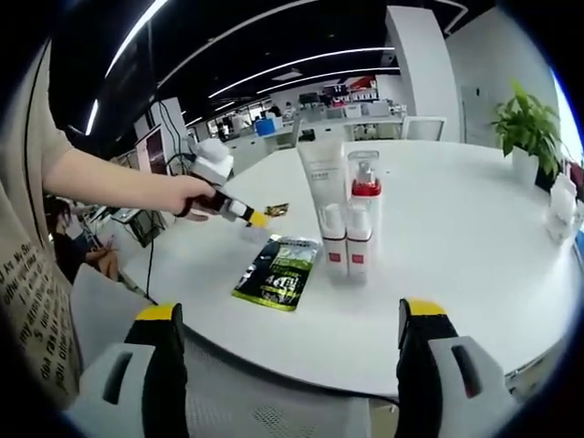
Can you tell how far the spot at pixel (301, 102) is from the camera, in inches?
179.6 in.
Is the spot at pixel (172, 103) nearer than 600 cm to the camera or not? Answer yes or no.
Yes.
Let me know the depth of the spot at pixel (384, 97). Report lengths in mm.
4085 mm.
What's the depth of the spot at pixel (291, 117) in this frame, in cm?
443.1 cm.
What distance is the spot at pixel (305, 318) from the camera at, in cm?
22.9 cm.
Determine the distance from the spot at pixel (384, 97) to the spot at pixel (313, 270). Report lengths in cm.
576.4 cm.
